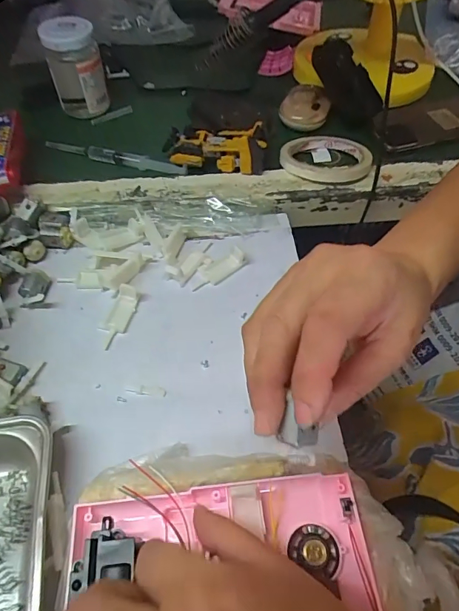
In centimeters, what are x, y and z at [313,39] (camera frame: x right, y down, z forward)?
(12.9, -40.9, 64.4)

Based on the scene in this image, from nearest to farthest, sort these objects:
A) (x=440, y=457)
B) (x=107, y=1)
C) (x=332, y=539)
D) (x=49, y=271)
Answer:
(x=332, y=539) → (x=440, y=457) → (x=49, y=271) → (x=107, y=1)

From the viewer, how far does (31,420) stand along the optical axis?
281 millimetres

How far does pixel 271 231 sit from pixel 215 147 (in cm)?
12.2

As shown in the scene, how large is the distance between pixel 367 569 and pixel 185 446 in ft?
0.453

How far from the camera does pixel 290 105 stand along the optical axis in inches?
20.96

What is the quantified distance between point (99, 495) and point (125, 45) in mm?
621

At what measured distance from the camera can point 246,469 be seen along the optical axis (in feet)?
0.829

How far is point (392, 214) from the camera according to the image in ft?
1.551

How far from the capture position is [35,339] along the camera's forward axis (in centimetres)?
35.4

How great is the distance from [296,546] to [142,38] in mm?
678

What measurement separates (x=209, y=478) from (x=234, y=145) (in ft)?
1.119

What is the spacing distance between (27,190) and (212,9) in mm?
556

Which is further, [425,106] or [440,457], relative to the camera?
[425,106]

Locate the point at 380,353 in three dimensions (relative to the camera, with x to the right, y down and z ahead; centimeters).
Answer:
(7.6, 2.4, 21.1)

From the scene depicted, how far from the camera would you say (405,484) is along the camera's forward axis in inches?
13.58

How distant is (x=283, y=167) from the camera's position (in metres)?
0.462

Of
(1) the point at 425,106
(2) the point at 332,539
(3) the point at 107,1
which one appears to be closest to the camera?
(2) the point at 332,539

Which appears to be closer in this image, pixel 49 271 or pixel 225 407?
pixel 225 407

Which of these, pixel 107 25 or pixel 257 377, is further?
pixel 107 25

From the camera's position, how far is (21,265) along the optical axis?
1.262ft

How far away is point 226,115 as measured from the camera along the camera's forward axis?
1.707ft

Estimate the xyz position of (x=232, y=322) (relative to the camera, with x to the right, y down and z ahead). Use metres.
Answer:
(0.002, 0.015, 0.365)
